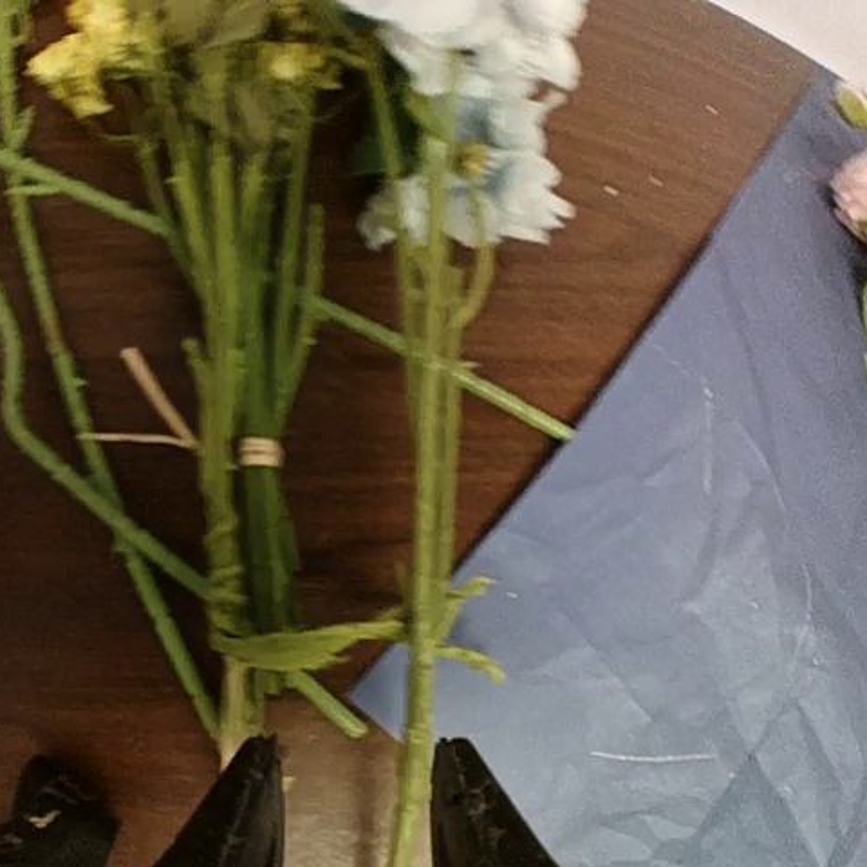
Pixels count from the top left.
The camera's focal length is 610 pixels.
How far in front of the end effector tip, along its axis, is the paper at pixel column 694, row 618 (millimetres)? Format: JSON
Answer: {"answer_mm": 77}
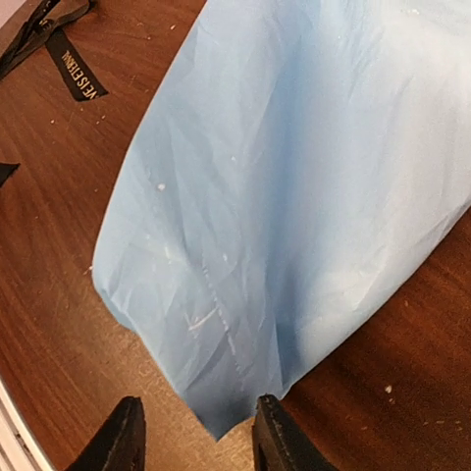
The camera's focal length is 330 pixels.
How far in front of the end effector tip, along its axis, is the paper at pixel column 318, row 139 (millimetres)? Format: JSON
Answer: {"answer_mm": 84}
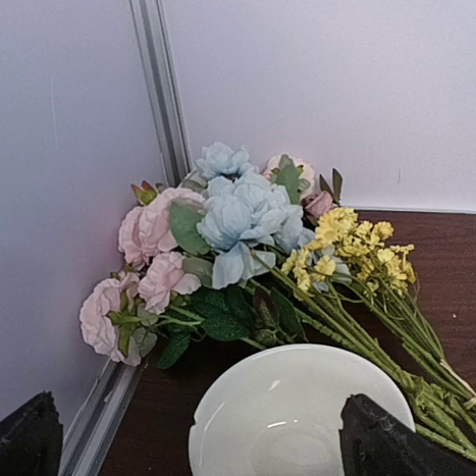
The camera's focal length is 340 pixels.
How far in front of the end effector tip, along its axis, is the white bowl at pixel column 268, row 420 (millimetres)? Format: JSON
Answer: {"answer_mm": 63}
